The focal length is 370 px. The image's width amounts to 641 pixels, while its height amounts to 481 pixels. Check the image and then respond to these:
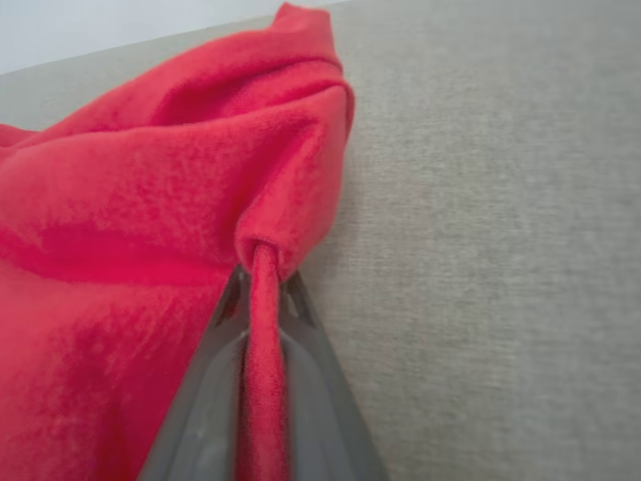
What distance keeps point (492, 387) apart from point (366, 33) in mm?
218

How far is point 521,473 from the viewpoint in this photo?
8.3 cm

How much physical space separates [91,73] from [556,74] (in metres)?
0.316

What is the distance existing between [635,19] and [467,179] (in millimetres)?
148

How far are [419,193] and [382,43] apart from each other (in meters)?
0.127

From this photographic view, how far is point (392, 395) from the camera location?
96 mm

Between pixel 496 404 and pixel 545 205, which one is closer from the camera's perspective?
pixel 496 404

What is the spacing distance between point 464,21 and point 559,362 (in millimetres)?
202

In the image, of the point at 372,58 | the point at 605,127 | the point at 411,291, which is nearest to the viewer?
the point at 411,291

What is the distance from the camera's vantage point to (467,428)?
9.0cm

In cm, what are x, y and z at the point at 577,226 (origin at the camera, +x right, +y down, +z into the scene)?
(7.8, -0.4, 11.9)

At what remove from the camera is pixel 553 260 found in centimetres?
11.3

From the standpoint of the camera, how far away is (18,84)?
12.23 inches

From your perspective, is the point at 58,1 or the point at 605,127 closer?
the point at 605,127

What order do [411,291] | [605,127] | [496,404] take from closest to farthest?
[496,404] → [411,291] → [605,127]

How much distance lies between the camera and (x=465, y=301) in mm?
109

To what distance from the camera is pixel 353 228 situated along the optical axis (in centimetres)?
13.1

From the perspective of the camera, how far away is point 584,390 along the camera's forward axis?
92 millimetres

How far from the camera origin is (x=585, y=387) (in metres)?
0.092

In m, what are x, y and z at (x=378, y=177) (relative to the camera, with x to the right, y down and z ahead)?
(0.022, -0.024, 0.145)

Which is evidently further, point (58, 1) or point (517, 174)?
point (58, 1)

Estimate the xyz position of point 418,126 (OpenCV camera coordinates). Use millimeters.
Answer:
(40, -47, 160)

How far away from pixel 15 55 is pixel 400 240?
0.762m
